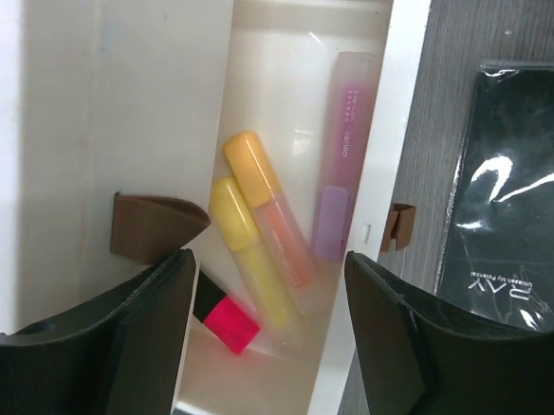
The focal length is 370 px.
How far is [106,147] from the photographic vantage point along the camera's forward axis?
10.7 cm

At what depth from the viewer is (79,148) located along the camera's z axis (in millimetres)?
98

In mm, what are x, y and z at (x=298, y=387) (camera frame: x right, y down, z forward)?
(13, 111, 228)

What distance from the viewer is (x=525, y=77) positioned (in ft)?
0.835

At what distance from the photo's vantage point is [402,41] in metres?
0.143

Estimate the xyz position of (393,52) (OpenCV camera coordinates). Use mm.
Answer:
(45, -60, 144)

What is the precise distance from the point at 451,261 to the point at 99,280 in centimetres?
25.7

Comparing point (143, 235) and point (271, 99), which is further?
point (271, 99)

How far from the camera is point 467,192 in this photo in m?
0.277

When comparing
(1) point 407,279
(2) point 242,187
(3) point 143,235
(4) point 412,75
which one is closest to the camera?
(3) point 143,235

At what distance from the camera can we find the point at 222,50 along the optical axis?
15.8 cm

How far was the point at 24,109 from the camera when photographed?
0.268 feet

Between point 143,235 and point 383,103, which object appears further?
point 383,103

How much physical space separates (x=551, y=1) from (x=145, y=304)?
311 mm

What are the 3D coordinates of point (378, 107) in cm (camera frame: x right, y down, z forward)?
(4.0, -4.0, 14.9)

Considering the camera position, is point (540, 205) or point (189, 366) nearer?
point (189, 366)

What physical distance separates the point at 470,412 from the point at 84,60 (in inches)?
4.45

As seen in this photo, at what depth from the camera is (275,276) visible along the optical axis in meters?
0.238

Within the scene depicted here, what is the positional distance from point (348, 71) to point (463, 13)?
11.9cm

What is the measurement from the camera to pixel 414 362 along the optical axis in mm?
78

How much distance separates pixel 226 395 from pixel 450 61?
271 mm

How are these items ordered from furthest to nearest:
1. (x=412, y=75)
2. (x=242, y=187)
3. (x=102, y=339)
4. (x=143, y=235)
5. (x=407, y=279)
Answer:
1. (x=407, y=279)
2. (x=242, y=187)
3. (x=412, y=75)
4. (x=143, y=235)
5. (x=102, y=339)

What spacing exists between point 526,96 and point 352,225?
190 mm
